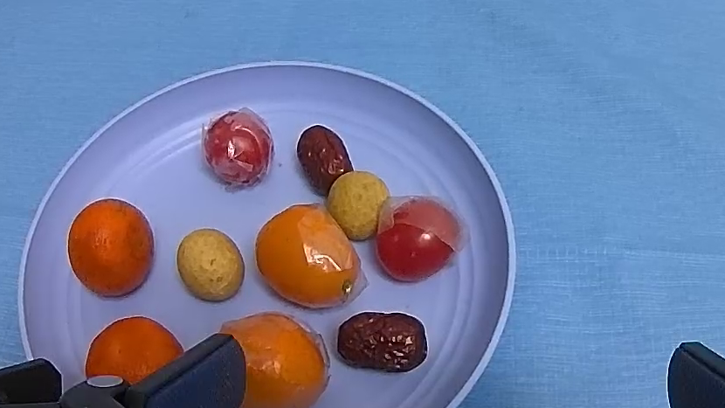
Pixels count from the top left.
[request] Distance, the red fruit at (x=417, y=238) to the small round yellow fruit at (x=208, y=258) in centimeters? Answer in a sentence.
[reply] That's roughly 7.9 centimetres.
[request] For a two-finger grasp, how wide is the red fruit at (x=417, y=238) in centimeters? Tell me briefly.
[reply] Approximately 3.3 centimetres.
[request] distance from camera to the small round yellow fruit at (x=208, y=258) in centimeters? Tell me briefly.
[reply] About 23.0 centimetres from the camera.
